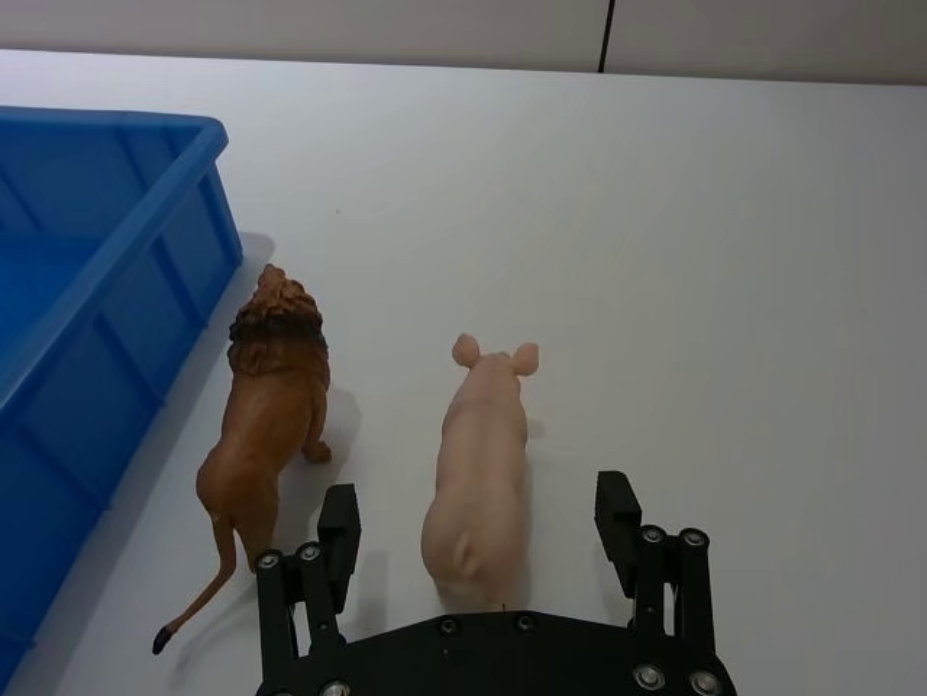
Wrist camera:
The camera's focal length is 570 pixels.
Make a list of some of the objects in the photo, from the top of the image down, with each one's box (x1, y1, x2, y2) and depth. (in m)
1. blue plastic bin: [0, 107, 242, 692]; 0.206 m
2. brown lion figurine: [152, 264, 332, 654]; 0.185 m
3. pink pig figurine: [421, 334, 539, 610]; 0.160 m

